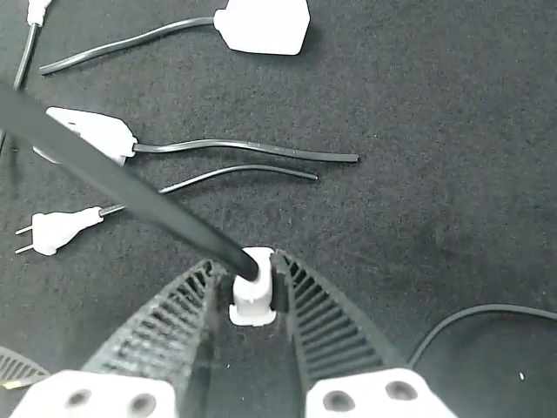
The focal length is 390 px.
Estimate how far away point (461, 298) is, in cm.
18.4
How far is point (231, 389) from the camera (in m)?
0.191
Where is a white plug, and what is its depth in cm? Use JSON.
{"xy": [253, 305], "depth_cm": 11.9}
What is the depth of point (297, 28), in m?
0.227
